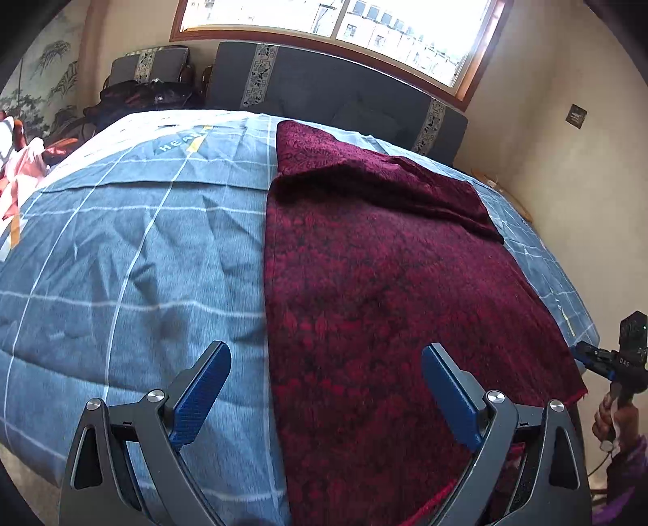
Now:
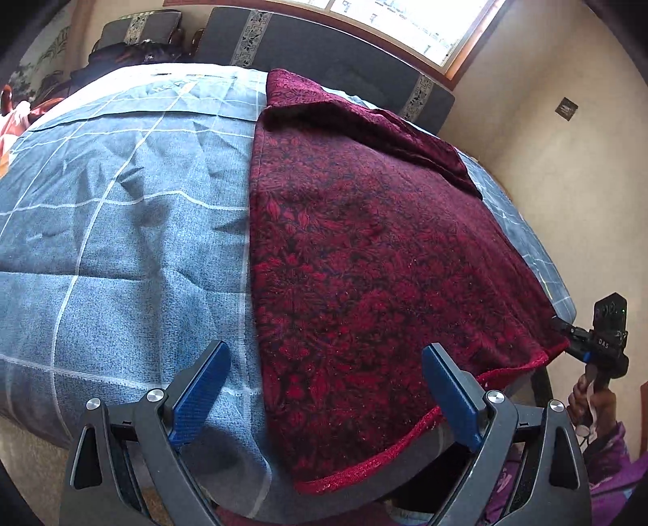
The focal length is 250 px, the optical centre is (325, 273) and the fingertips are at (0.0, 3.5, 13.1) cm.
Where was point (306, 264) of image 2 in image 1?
[325, 379]
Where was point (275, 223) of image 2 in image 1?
[292, 339]
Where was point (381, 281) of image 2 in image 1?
[397, 387]
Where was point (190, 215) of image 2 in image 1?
[208, 328]
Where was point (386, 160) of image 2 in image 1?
[406, 227]
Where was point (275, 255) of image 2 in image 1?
[294, 376]
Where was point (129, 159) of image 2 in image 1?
[140, 249]
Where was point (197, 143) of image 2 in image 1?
[208, 227]
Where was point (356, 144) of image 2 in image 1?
[373, 211]
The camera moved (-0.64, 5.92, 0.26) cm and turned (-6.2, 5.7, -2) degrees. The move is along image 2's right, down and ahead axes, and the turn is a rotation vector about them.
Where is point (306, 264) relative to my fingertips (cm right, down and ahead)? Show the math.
Match in image 1: (325, 379)
Lens distortion: too large to triangulate
Estimated depth ≈ 15.8 cm
Right of the camera = (x - centre x) × depth / focal length = (306 - 325) × 15.8 / 250 = -1.2 cm
Down from the camera = (y - centre y) × depth / focal length = (264 - 273) × 15.8 / 250 = -0.6 cm
From the fingertips = (right, down, depth) - fingertips = (-1.2, -0.6, 15.8) - (0.0, 3.5, 13.1) = (-1.2, -4.1, 2.7) cm
Between the fingers? no
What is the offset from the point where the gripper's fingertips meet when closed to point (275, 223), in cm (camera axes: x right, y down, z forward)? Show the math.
Match in image 1: (292, 339)
Lens distortion: small
Without the rotation = (292, 339) rotated by (6.2, -5.7, 2) degrees = (265, 310)
Shift in y = 310 - 223 = 87 px
Pixels from centre = 310 - 273 = 37 px
Depth = (focal length × move down - pixels from centre × move ahead) / shift = (250 × 5.92 - 37 × 0.26) / 87 = (1480 - 9.62) / 87 = 1470.38 / 87 = 16.9 cm
Right of the camera ≈ -3.5 cm
Down from the camera ≈ -3.5 cm
From the fingertips = (right, down, depth) - fingertips = (-3.5, -3.5, 16.9) - (0.0, 3.5, 13.1) = (-3.5, -7.0, 3.8) cm
Between the fingers? no
